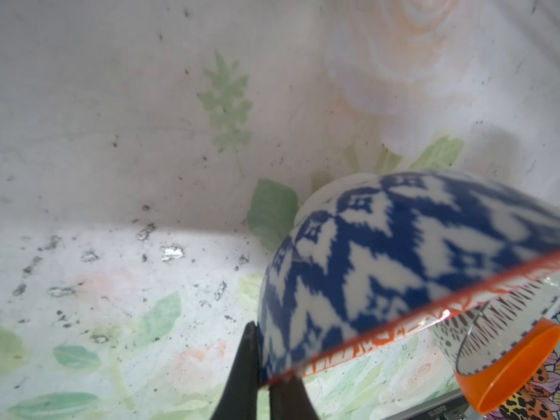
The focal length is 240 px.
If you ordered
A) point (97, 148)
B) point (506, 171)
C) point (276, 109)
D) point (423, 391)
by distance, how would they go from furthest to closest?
point (423, 391)
point (506, 171)
point (276, 109)
point (97, 148)

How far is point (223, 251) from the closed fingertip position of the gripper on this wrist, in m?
0.046

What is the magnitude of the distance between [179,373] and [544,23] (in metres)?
0.306

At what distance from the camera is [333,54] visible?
0.350ft

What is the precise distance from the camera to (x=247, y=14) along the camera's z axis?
0.285 ft

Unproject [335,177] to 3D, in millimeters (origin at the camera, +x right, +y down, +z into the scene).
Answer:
(31, -18, 135)

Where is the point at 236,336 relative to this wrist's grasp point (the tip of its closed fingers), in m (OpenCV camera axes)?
(-0.022, 0.028, 0.058)

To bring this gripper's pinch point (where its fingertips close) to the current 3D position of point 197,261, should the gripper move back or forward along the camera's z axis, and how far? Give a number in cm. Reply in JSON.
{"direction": "forward", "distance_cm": 2.5}

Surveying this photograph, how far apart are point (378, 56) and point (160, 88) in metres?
0.102

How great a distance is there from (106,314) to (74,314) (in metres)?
0.013

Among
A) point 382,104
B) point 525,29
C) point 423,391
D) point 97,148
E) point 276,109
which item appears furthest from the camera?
point 423,391

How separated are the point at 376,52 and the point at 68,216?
5.99 inches

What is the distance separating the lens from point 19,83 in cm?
6.8

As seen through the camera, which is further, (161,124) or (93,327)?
(93,327)

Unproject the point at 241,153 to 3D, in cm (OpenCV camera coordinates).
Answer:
(-1.8, -2.4, 10.7)

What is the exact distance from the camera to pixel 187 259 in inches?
4.62

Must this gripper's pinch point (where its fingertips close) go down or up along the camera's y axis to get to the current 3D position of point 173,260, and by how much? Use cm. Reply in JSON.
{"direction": "up", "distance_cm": 2.4}

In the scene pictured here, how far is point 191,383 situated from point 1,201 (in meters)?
0.140

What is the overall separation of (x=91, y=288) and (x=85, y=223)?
0.103 ft

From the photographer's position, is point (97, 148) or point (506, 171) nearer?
point (97, 148)

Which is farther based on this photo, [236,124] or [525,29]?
[525,29]

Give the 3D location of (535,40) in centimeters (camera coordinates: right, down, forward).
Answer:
(16.2, -10.1, 15.9)

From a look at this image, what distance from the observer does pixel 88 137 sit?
3.19 inches

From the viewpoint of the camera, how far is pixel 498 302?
0.207 m

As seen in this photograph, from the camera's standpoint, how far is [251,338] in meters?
0.084

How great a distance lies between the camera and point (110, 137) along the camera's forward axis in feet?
0.275

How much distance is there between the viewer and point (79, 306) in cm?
10.4
